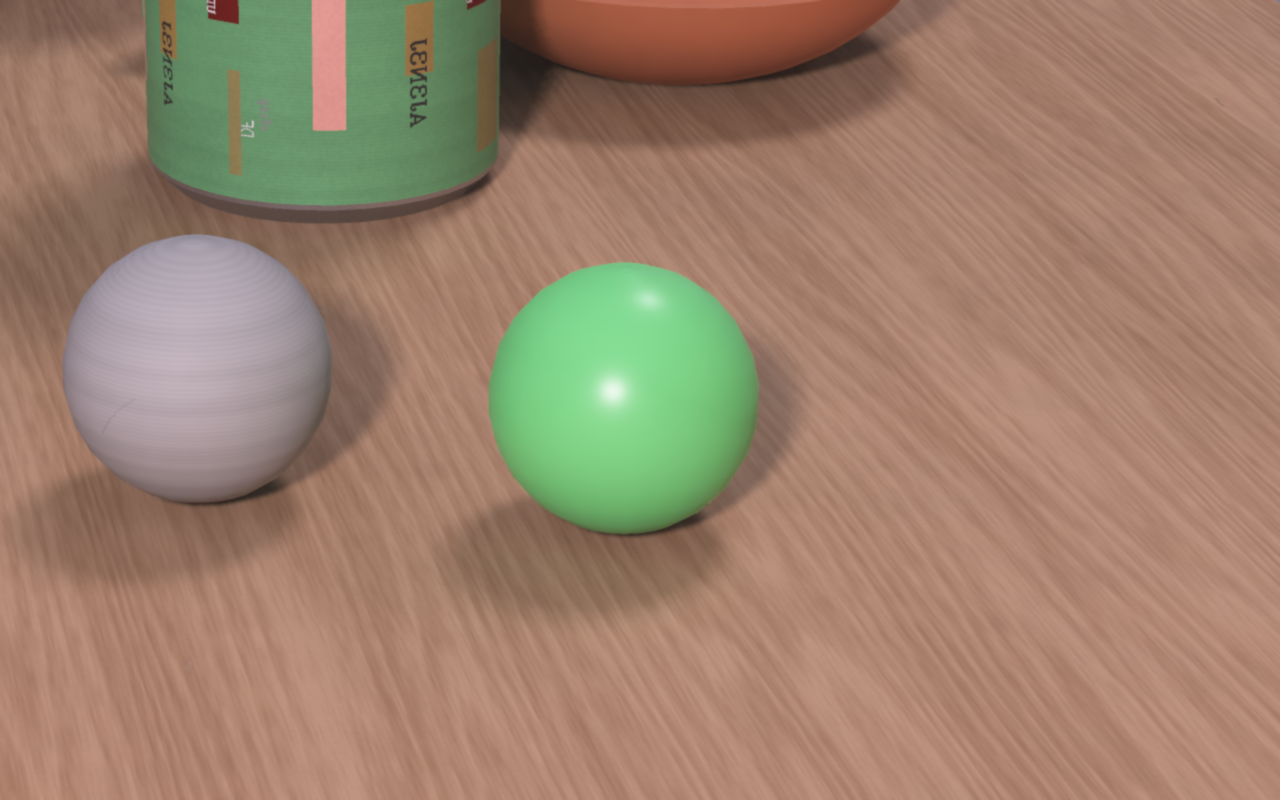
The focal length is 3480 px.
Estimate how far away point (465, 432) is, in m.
0.549
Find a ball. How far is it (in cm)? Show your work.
Pixel: (623, 398)
Endpoints: (528, 493), (719, 302)
Size in pixels = √((719 − 528)² + (493 − 302)²) = 270 px
Physical size ≈ 3.9 cm
Depth = focal length × physical size ÷ size in pixels = 3480 × 3.9 ÷ 270 = 50.3 cm
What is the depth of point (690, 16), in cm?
68.2
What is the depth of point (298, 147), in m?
0.625
